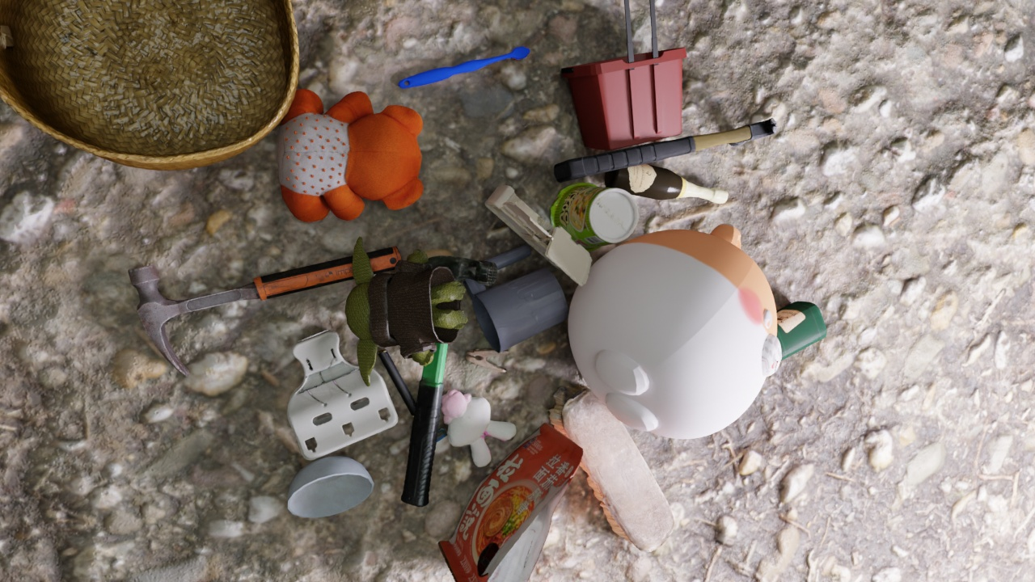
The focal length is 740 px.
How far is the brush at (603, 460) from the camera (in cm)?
105.5
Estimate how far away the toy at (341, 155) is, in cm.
90.9
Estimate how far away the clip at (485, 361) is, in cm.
100.7
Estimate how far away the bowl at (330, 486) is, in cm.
93.2
